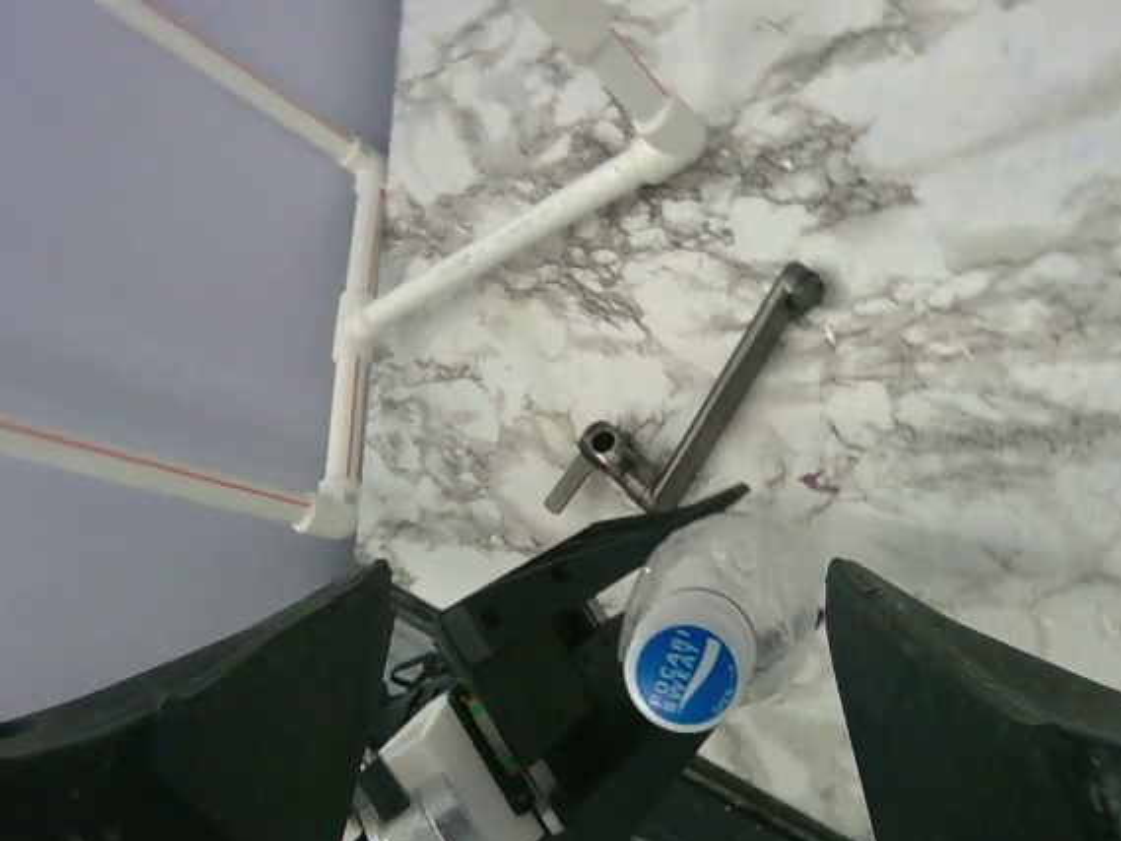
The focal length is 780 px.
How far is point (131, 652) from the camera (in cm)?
70.8
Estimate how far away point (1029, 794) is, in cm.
7.1
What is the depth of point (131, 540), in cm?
69.1
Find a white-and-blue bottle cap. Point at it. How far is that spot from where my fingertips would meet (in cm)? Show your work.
Where the fingertips would meet: at (606, 579), depth ≈ 14.9 cm
White-and-blue bottle cap: at (694, 650), depth ≈ 18.3 cm
Forward = object depth - fingertip depth = 18.3 - 14.9 = 3.4 cm
Right of the fingertips ≈ 2.0 cm
Down from the fingertips ≈ 2.1 cm
Distance = sqrt(forward^2 + right^2 + down^2) = sqrt(3.4^2 + 2.0^2 + 2.1^2) = 4.5 cm
